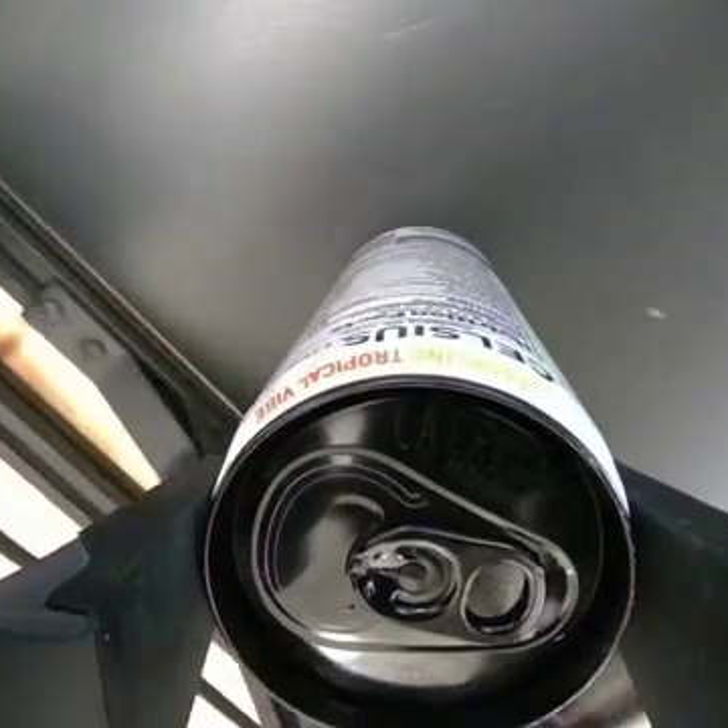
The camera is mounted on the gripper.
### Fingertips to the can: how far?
~2.6 cm

